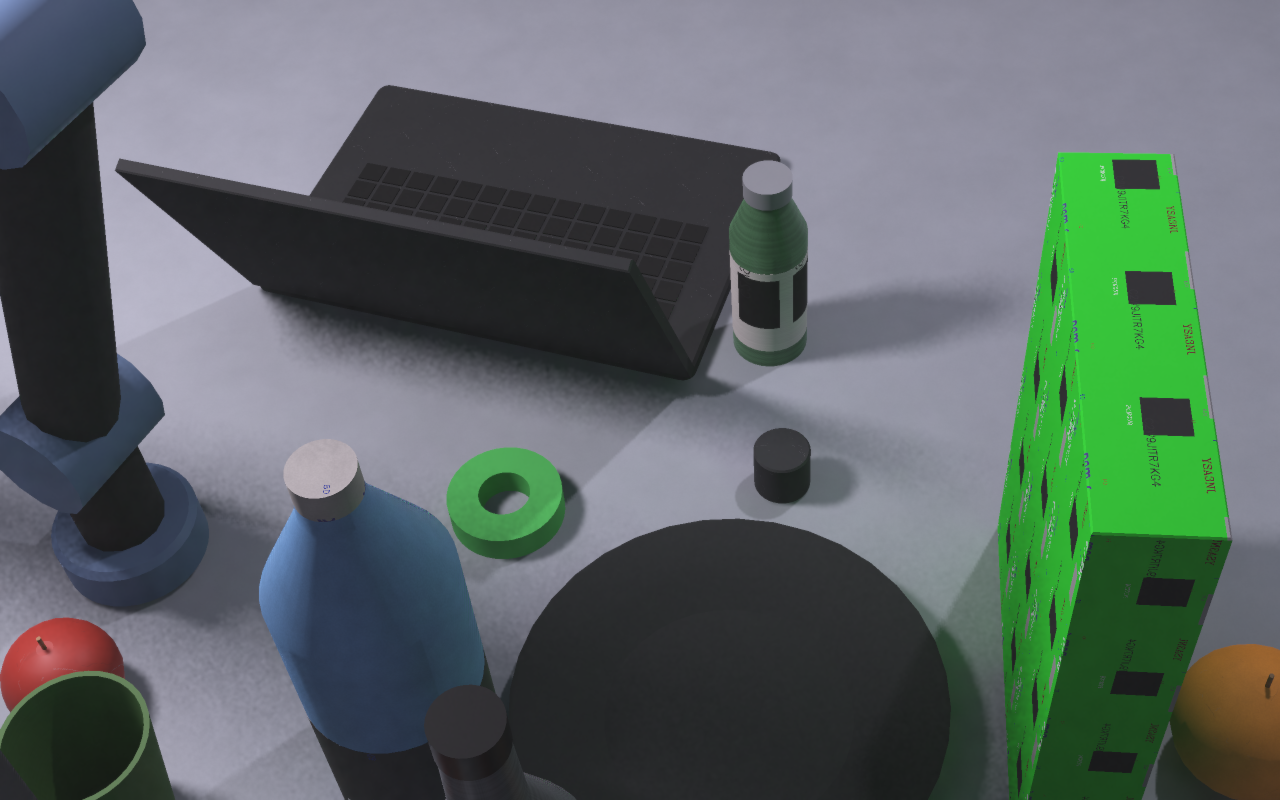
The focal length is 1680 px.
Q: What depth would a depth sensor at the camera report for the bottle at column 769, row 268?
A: It's about 102.8 centimeters away.
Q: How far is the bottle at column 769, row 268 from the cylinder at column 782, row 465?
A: Best guess: 12.2 centimeters.
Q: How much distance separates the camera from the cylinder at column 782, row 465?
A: Its depth is about 100.4 centimeters.
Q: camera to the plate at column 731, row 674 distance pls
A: 94.9 centimeters from the camera.
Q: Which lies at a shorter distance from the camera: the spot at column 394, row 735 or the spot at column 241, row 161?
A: The spot at column 394, row 735, by the look of it.
